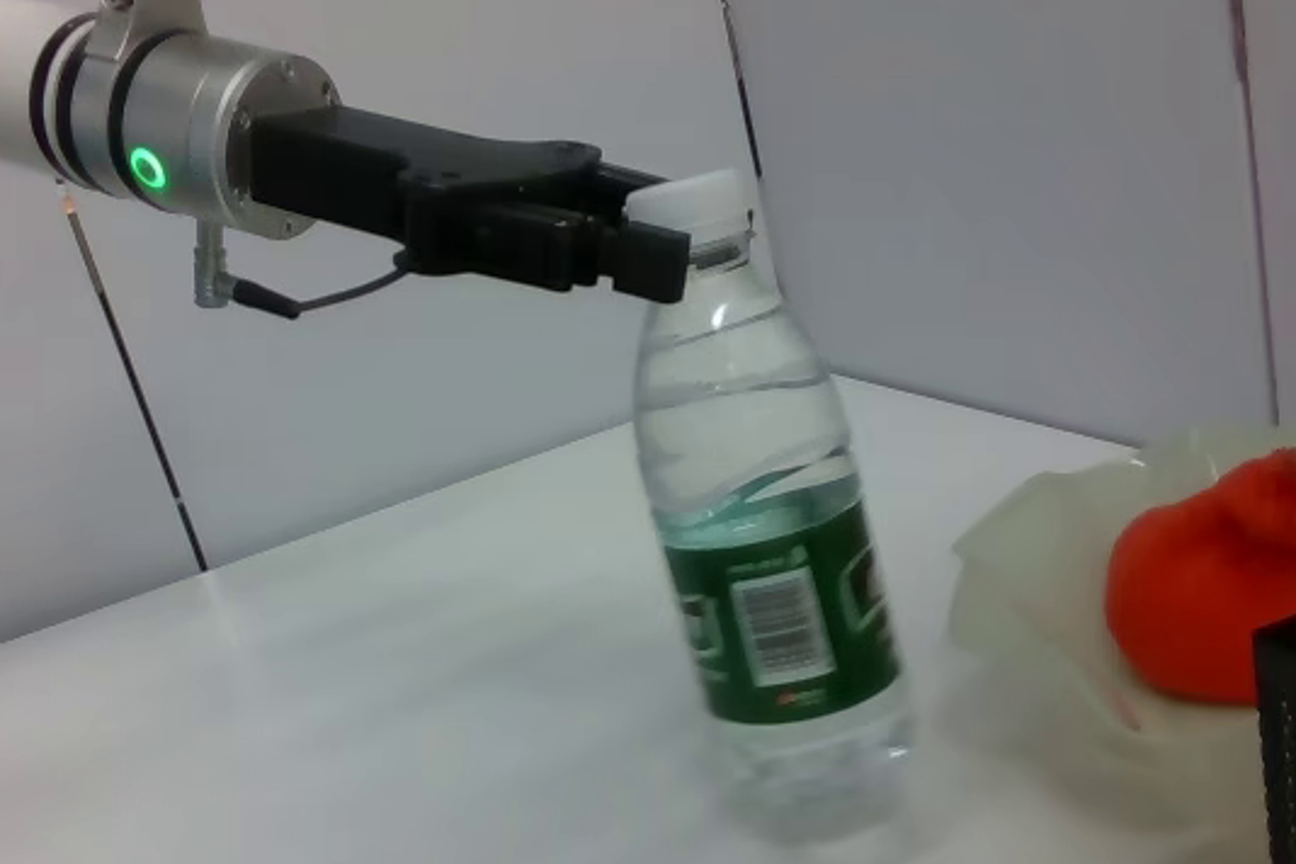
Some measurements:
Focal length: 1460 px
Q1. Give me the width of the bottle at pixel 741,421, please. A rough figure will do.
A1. 6 cm

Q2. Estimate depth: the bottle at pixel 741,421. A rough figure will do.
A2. 43 cm

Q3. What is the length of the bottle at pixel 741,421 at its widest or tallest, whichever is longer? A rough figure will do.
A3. 20 cm

